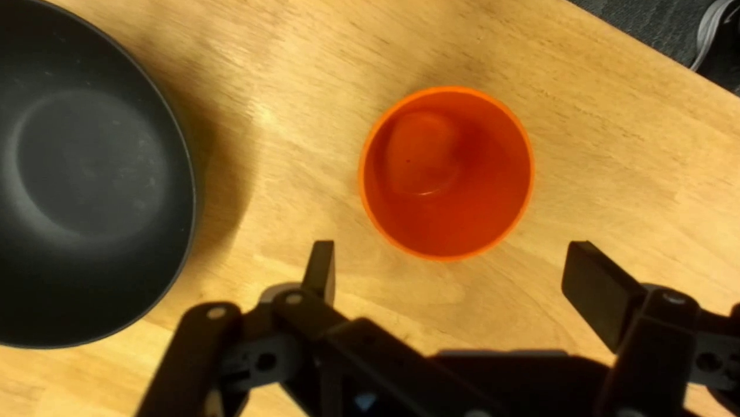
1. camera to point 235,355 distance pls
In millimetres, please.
Around 104 mm
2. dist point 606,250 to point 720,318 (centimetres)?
Around 18.7 cm
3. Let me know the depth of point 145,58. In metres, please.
Around 0.254 m
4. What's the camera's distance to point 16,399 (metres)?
Around 0.306 m
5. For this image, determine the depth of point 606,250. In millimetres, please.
Around 289 mm
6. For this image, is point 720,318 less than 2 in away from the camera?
Nope
